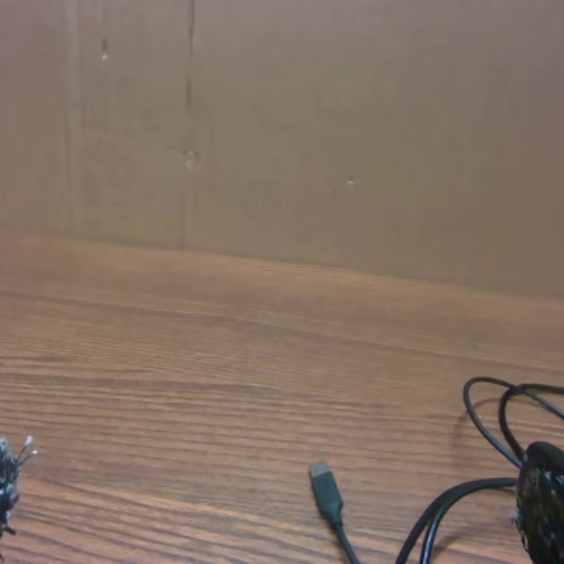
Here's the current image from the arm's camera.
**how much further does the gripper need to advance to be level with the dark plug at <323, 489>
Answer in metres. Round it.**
0.16 metres

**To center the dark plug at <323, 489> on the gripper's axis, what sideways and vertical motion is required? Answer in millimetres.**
31 millimetres to the right, 178 millimetres down

